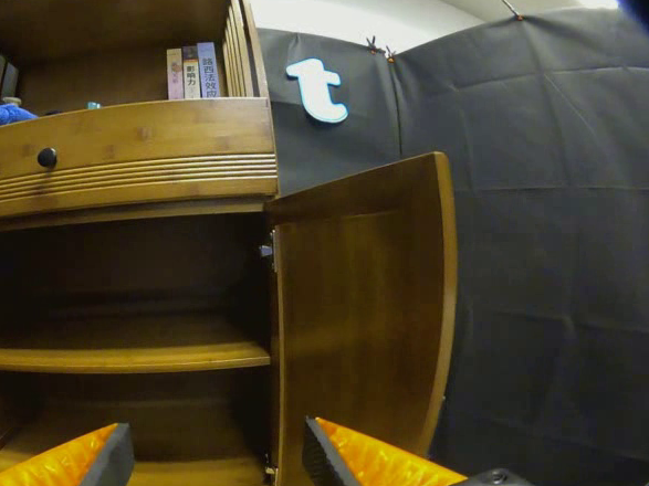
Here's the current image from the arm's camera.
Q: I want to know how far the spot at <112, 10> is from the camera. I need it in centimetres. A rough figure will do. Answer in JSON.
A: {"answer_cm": 51}
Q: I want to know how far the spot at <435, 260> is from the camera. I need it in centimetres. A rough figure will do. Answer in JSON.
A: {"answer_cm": 19}
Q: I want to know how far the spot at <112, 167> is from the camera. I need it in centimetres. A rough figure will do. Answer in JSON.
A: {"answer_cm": 36}
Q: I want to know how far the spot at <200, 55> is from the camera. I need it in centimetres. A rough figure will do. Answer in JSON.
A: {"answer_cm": 63}
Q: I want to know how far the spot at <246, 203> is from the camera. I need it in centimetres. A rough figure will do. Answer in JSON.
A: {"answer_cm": 43}
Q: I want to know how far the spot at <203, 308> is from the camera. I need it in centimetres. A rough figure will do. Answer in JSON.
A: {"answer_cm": 75}
